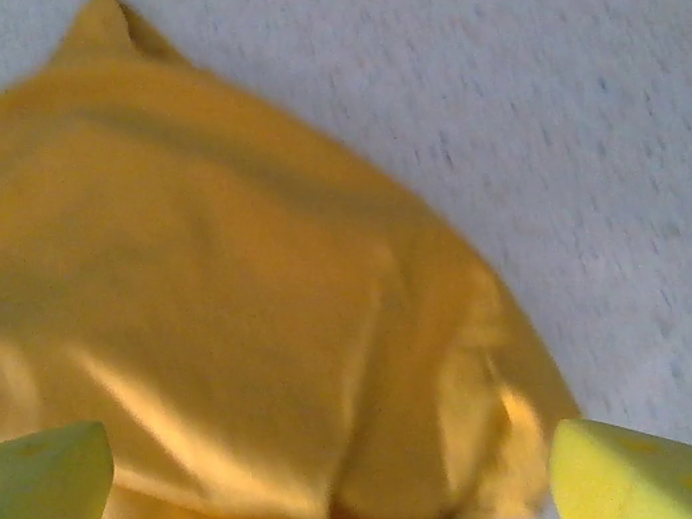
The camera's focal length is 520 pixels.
Input: How far away from the viewer does point (398, 505) sit?
Output: 7.1 inches
Input: what is distance of point (458, 47) to the camera
Output: 10.2 inches
Input: camera to point (610, 505) distance pls
Output: 3.0 inches
Input: quick q: point (52, 489) under 5 inches from the cam? Write 1 for yes and 0 for no.
Output: 1
Input: Along the viewing direction, how far away is point (690, 256)?
Output: 9.2 inches
Input: Estimate how far from the lens point (567, 15) is.
Output: 10.1 inches
Input: Point (610, 505) and point (690, 256): distance?
Output: 7.7 inches
Input: What's the distance from my viewpoint to point (347, 265)?
Output: 7.7 inches
